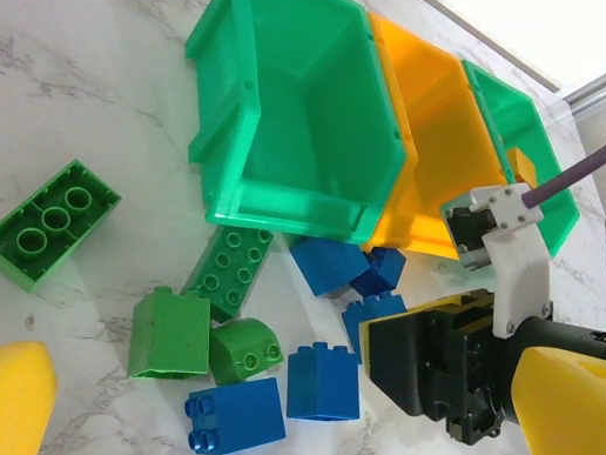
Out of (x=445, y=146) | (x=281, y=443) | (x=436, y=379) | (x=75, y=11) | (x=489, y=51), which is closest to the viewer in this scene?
(x=436, y=379)

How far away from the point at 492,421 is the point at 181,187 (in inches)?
8.79

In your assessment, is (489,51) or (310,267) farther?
(489,51)

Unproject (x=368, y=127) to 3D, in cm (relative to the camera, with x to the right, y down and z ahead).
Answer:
(4.5, -6.9, 32.2)

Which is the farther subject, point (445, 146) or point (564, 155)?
point (564, 155)

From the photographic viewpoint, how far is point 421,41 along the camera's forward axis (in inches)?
15.45

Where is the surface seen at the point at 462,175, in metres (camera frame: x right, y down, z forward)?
(0.136, -0.044, 0.400)

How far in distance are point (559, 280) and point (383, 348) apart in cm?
38.2

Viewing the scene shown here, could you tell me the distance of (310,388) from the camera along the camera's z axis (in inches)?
10.64

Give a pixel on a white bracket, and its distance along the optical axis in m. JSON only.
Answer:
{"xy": [510, 252], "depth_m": 0.225}

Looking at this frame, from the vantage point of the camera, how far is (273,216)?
0.902 feet

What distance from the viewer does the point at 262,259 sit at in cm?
28.6

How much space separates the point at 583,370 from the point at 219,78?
260mm

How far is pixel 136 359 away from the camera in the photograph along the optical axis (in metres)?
0.225

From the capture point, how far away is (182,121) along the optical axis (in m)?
0.313

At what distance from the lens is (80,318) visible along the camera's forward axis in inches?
9.05

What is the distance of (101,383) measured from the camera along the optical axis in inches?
8.84

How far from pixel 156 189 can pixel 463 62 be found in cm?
30.6
